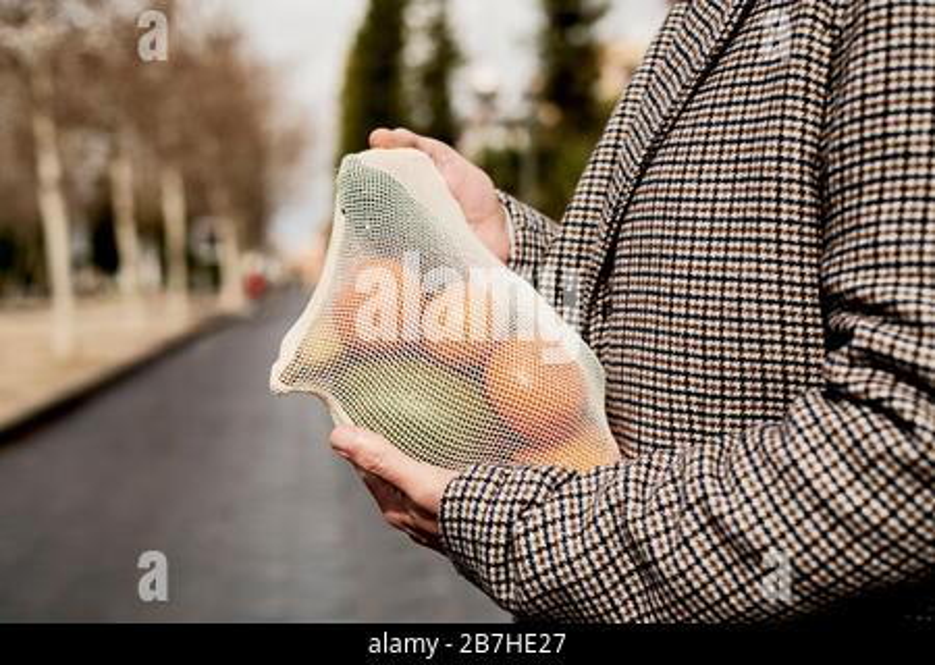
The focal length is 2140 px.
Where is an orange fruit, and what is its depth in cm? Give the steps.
Location: (574, 451)
Edge pixels: (514, 458), (616, 445)
Span in the image = sqrt((616 - 514)^2 + (458 - 445)^2) = 103 px
Physical span: about 7.3 cm
Distance from the camera = focal length * physical span / span in the image = 2140 * 7.3 / 103 = 151.7 cm
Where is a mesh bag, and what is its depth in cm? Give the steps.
Location: (437, 333)
Edge pixels: (337, 229), (591, 466)
Span in the image = sqrt((591 - 337)^2 + (466 - 229)^2) = 347 px
Physical span: about 24.8 cm
Distance from the camera = focal length * physical span / span in the image = 2140 * 24.8 / 347 = 152.9 cm
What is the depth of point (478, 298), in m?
1.542
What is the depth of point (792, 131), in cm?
143.7
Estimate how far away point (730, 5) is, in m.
1.535
